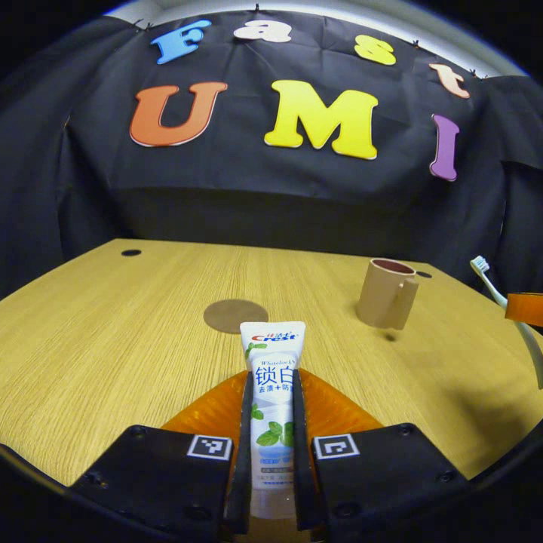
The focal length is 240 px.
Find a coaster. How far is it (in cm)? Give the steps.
Position in the image: (228, 311)
Edges: (204, 316), (268, 316)
Size in the image = 268 - 204 = 64 px
True size ~ 8.2 cm
Depth = focal length * true size / size in the image = 240 * 8.2 / 64 = 30.7 cm
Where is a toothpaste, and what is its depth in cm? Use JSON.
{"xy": [272, 340], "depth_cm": 15.3}
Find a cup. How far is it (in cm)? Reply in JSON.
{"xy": [389, 287], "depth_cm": 28.0}
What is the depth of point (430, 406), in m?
0.163
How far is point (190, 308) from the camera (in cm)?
30.3
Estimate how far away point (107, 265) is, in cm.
40.2
